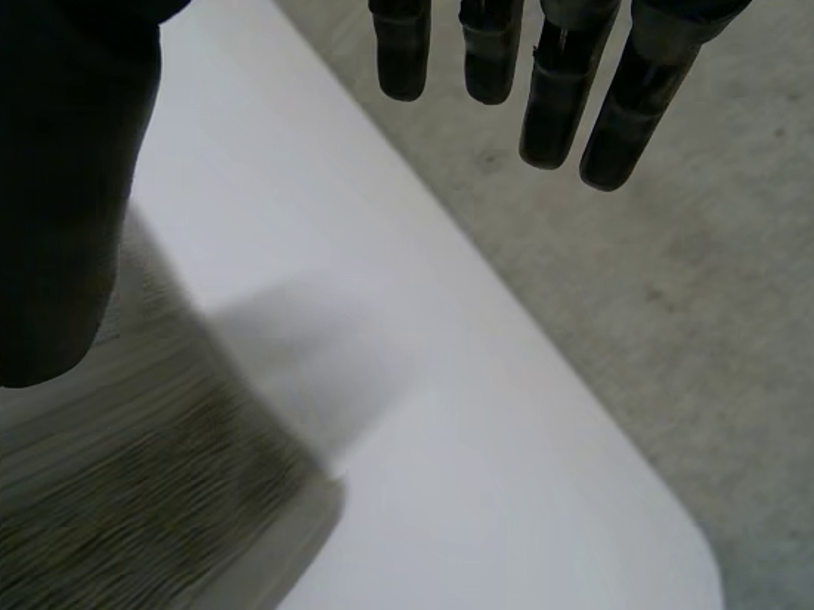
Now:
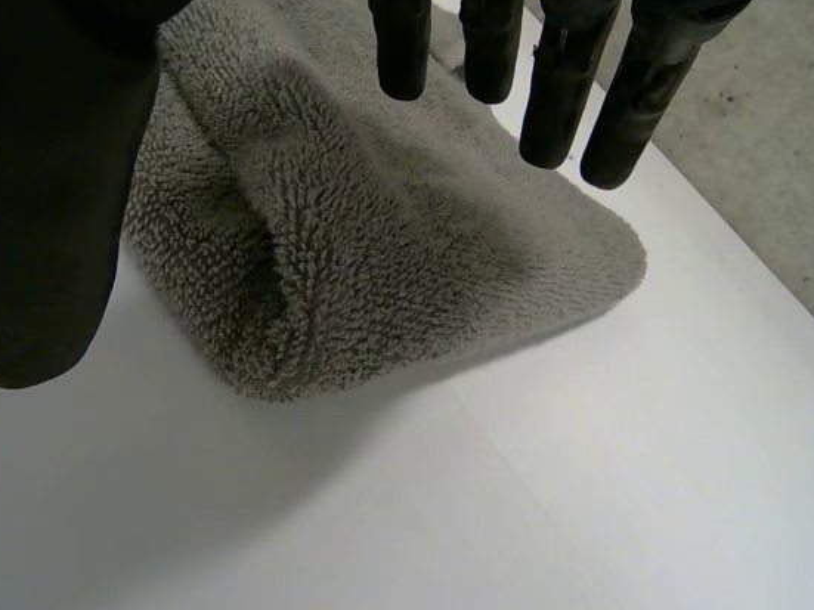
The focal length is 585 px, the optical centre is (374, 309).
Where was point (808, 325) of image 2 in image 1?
[566, 384]
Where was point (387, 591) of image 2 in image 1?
out of view
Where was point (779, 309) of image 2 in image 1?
[535, 368]
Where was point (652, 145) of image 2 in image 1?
[427, 195]
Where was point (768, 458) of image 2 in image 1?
[468, 544]
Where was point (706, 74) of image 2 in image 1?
[475, 127]
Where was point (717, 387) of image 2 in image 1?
[421, 466]
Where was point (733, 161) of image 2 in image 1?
[501, 216]
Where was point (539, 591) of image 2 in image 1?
out of view
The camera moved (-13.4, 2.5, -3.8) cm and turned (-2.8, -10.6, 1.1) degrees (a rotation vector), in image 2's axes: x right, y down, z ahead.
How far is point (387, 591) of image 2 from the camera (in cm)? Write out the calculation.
Match in image 1: out of view, so can't triangulate
Estimated depth ≈ 21.3 cm
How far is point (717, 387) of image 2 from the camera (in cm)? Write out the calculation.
Match in image 1: (421, 466)
Lens distortion: small
Corrected for the turn = (421, 466) rotated by (2.8, 10.6, -1.1) degrees = (534, 438)
Disparity in x = 534 − 717 = -183 px
Pixels from centre = 534 − 374 = 160 px
Depth = (focal length × move right − pixels from centre × move ahead) / disparity = (585 × (-13.4) − 160 × (-3.8)) / (-183) = (-7839 − (-608)) / (-183) = -7231 / (-183) = 39.5 cm
